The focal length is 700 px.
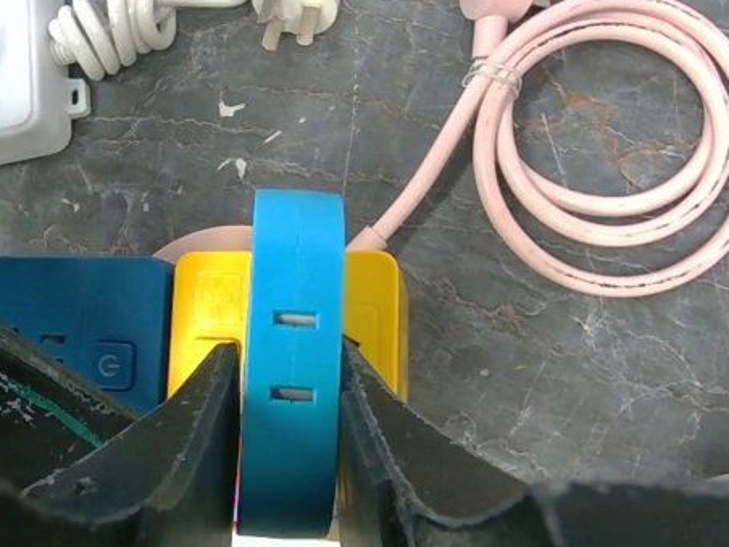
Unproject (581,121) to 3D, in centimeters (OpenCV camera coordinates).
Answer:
(7.8, -5.6, 26.5)

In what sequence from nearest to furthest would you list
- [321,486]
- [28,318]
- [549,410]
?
[321,486]
[28,318]
[549,410]

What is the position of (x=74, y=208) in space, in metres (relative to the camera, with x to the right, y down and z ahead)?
(-0.121, -0.027, 0.280)

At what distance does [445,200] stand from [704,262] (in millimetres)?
89

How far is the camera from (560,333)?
25.4 centimetres

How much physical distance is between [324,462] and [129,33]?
212mm

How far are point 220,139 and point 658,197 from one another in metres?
0.164

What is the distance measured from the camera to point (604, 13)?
258 millimetres

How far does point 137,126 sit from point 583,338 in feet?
0.631

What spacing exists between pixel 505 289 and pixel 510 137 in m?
0.054

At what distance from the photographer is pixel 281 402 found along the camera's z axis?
116mm

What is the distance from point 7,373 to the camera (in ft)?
0.445

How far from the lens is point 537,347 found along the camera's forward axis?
25.4 cm

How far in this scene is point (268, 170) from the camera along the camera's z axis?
0.899 ft

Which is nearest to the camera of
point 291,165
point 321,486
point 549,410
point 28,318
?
point 321,486

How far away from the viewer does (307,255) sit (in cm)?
12.1

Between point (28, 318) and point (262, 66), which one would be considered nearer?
point (28, 318)

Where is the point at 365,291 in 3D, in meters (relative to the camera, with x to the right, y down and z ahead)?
(0.000, 0.005, 0.184)

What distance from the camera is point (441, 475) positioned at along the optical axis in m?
0.081

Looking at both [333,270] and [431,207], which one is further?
[431,207]

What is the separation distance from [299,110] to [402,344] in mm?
122

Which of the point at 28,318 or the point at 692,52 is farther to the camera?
the point at 692,52

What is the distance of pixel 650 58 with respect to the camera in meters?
0.265
